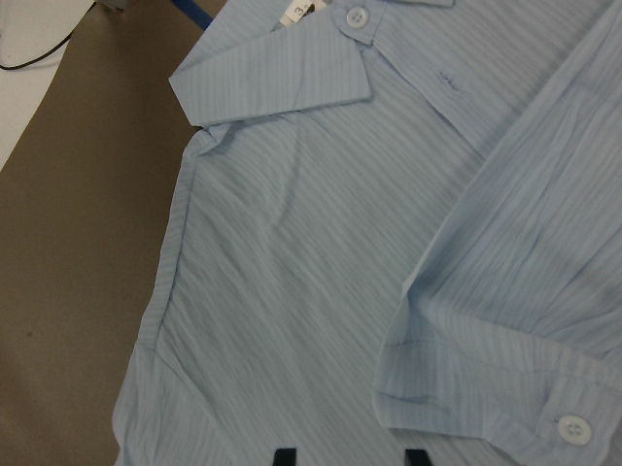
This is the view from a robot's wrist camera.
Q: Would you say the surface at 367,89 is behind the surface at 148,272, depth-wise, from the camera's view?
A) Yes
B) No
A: B)
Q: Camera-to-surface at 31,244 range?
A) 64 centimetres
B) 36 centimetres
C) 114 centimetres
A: B)
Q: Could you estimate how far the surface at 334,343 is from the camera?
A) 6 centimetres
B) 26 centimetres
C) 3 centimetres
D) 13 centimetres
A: B)
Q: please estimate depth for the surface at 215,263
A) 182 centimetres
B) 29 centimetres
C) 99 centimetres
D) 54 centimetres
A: B)
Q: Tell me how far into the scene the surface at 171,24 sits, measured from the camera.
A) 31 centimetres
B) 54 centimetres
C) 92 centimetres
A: A)
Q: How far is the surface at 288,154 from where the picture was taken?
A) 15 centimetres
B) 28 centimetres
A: B)
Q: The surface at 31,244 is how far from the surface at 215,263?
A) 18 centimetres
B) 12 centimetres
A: A)
